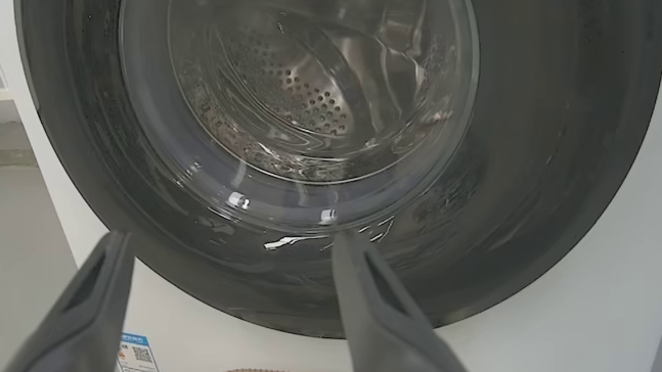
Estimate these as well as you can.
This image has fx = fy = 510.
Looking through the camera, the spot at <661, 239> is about 397 millimeters away.
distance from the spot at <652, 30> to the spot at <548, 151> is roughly 84 millimeters
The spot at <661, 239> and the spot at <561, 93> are 147 millimeters apart.
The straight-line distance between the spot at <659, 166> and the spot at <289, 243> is 263 millimeters.
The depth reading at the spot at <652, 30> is 289 millimeters.
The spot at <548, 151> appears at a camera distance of 341 millimeters.
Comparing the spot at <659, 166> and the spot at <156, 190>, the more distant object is the spot at <156, 190>.
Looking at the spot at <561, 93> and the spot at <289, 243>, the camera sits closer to the spot at <561, 93>.
